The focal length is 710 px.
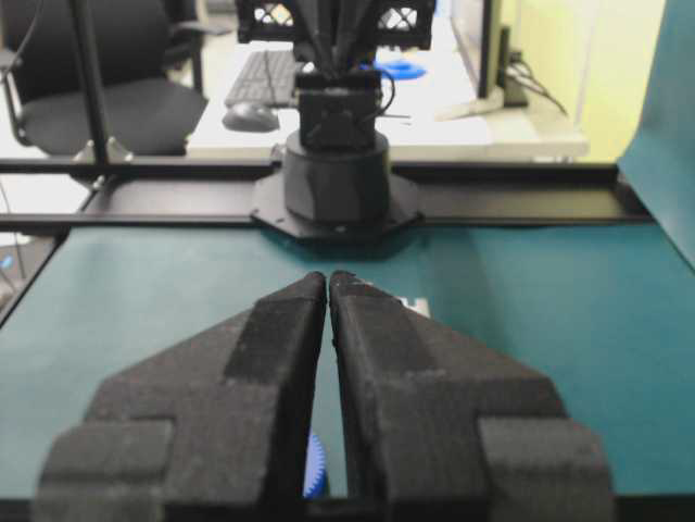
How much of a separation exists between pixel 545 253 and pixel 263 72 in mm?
880

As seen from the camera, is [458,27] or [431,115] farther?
[458,27]

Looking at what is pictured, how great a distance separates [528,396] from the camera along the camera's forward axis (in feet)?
0.272

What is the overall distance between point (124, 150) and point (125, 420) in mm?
1014

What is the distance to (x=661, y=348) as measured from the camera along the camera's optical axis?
2.097 feet

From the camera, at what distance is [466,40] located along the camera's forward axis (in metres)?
1.418

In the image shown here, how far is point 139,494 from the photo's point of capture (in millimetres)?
70

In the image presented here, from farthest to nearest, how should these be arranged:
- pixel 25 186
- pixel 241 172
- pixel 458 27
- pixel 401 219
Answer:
pixel 458 27
pixel 25 186
pixel 241 172
pixel 401 219

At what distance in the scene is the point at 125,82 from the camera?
7.305 feet

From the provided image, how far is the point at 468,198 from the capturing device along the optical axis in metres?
0.918

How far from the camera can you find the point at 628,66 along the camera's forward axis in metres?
2.053

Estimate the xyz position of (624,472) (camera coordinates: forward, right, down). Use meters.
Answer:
(0.513, 0.205, 0.147)

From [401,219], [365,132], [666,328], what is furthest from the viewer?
[401,219]

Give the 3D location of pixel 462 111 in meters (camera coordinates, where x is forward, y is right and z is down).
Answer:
(1.233, 0.208, -0.279)

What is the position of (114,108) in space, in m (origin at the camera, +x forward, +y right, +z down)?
(2.030, -0.657, -0.468)

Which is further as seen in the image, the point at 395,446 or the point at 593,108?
the point at 593,108

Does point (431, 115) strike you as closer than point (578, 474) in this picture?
No

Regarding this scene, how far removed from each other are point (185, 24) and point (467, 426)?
2349 mm

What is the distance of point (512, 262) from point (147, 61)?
1.784 metres

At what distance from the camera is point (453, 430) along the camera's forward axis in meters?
0.078

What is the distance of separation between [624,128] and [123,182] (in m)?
1.632

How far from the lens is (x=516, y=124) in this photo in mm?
1201

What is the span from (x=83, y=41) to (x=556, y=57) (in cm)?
206.5
